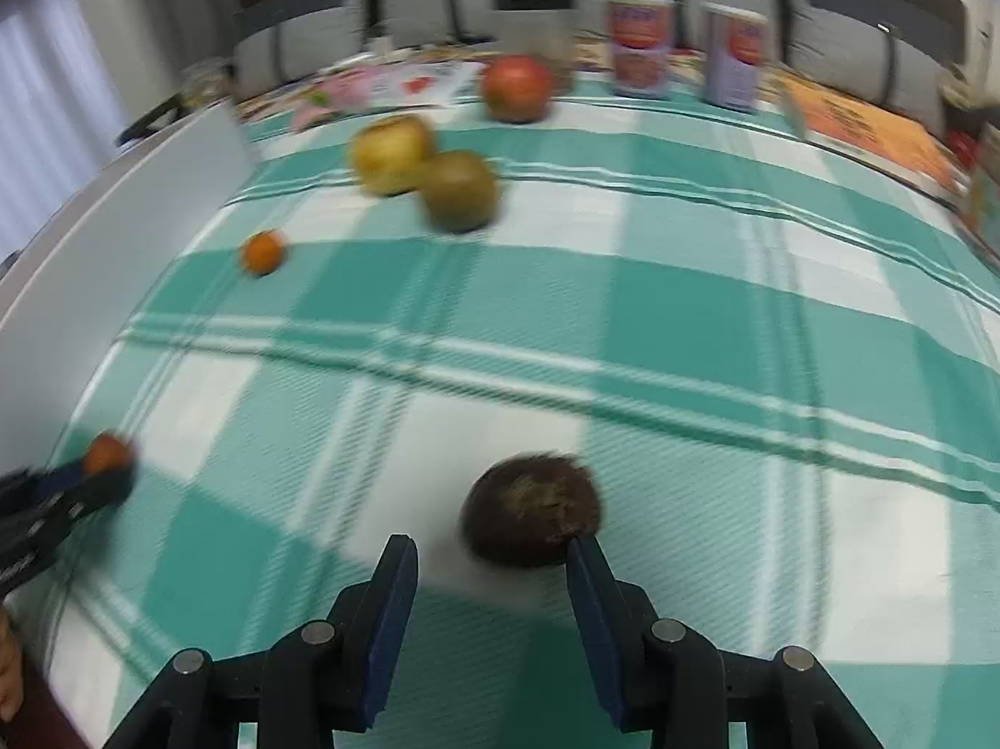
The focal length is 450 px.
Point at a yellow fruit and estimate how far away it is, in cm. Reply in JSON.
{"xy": [386, 154], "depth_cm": 25.1}
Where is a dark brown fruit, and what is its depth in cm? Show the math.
Position in the image: (527, 504)
Edges: (531, 455), (531, 567)
Size in the image = 567 - 455 = 112 px
Actual size ≈ 3.2 cm
Depth = focal length · actual size / size in the image = 450 · 3.2 / 112 = 12.9 cm
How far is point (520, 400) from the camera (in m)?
0.180
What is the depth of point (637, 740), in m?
0.111
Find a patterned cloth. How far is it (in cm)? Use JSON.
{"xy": [790, 380], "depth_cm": 16.4}
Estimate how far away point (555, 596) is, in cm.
14.0
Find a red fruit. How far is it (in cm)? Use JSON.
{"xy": [515, 85], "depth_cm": 28.6}
